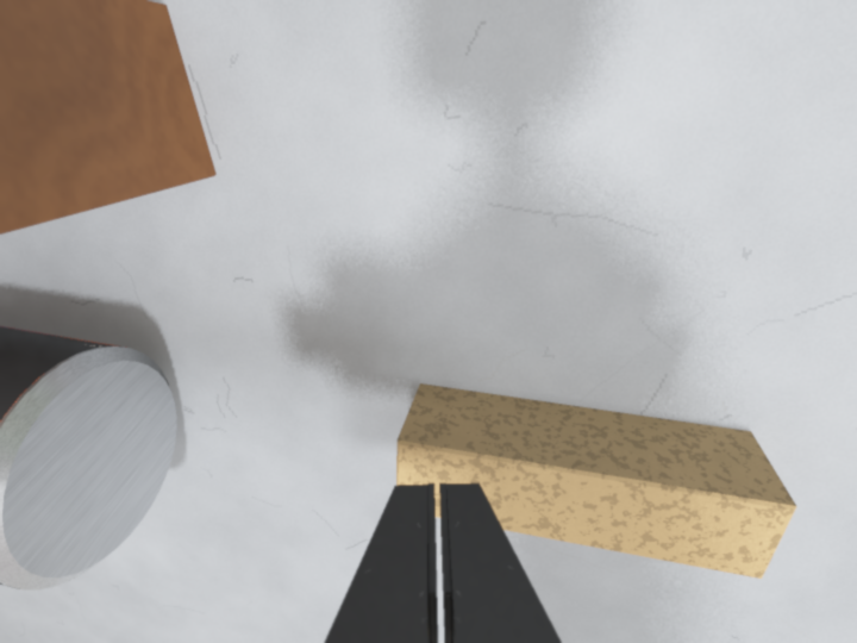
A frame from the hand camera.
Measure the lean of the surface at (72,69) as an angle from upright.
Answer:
Around 0°
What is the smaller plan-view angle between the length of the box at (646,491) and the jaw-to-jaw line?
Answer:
Around 4°
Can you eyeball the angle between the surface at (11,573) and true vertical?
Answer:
Around 43°
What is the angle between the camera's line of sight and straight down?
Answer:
Around 28°
